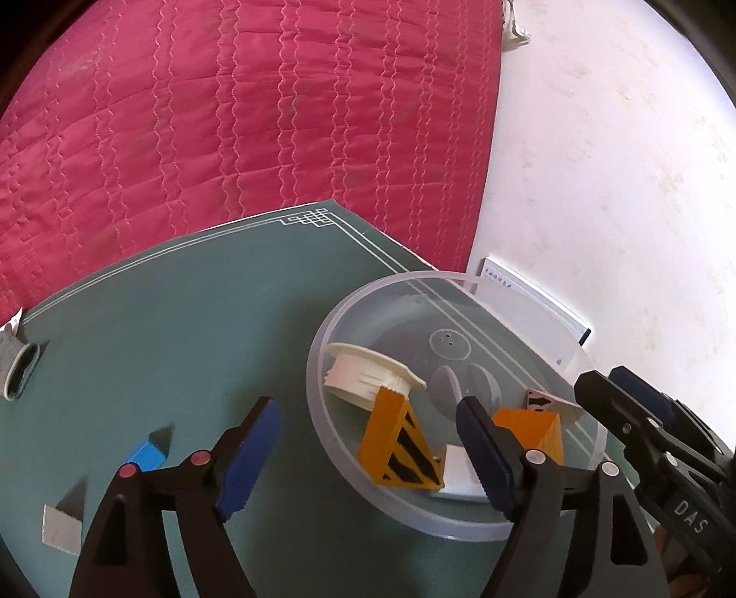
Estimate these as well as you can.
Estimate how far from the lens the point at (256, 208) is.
42.9cm

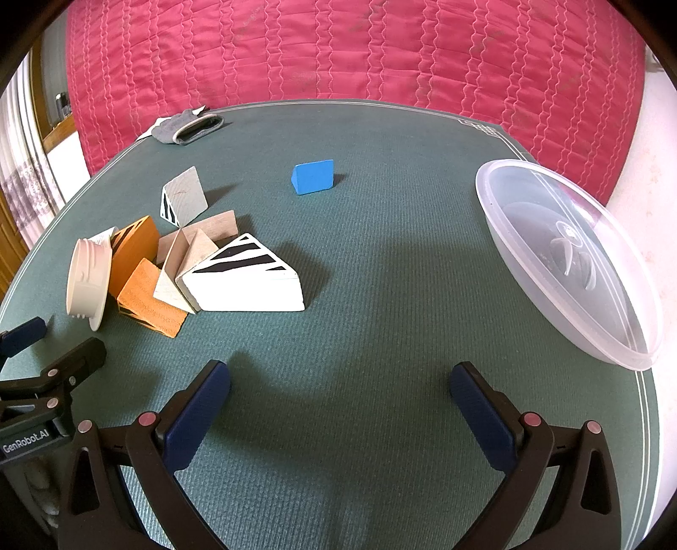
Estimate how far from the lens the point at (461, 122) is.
36.8cm

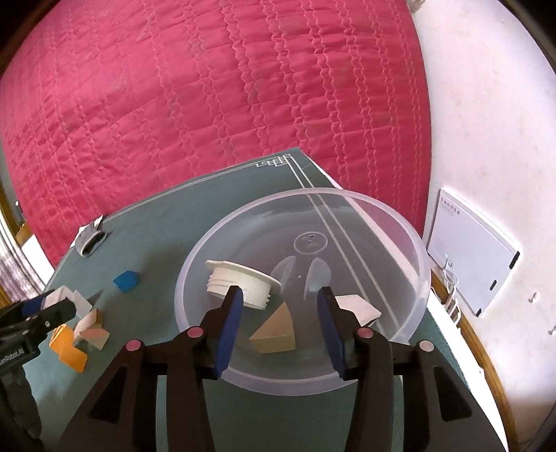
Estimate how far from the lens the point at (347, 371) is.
6.1cm

